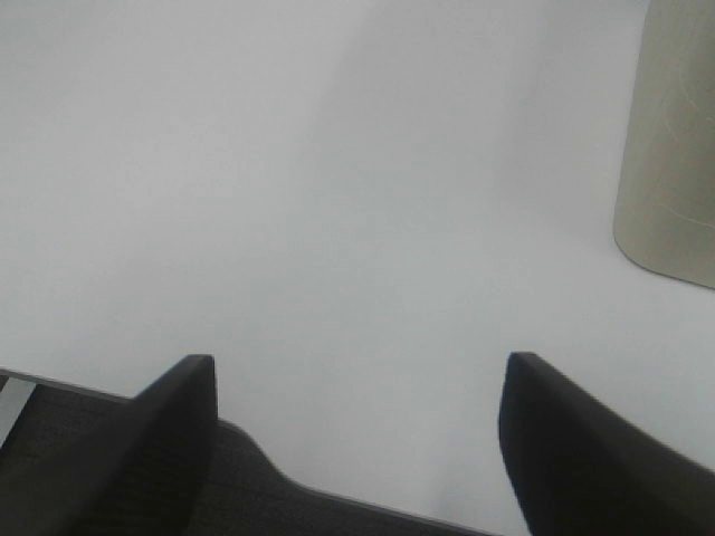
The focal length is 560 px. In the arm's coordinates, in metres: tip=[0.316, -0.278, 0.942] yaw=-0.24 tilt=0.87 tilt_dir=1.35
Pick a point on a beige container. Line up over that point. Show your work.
Beige container: at (676, 146)
Going straight down, the gripper lands at: (352, 493)
Error right in the image ≈ 0.167 m
Error up in the image ≈ 0.156 m
Image right, in the arm's axes = (cos(yaw), sin(yaw)) = (cos(-0.24), sin(-0.24)) = (0.971, -0.238)
Image up, in the arm's axes = (-sin(yaw), cos(yaw)) = (0.238, 0.971)
Move = error right × image right + error up × image up = 0.167 × (0.971, -0.238) + 0.156 × (0.238, 0.971) = (0.199, 0.112) m
Target = tip + move = (0.316, -0.278) + (0.199, 0.112) = (0.515, -0.166) m
Distance to move = √(0.199² + 0.112²) = 0.228 m
Lined up before the move (within 0.02 m)? 0.228 ≥ 0.02, so no
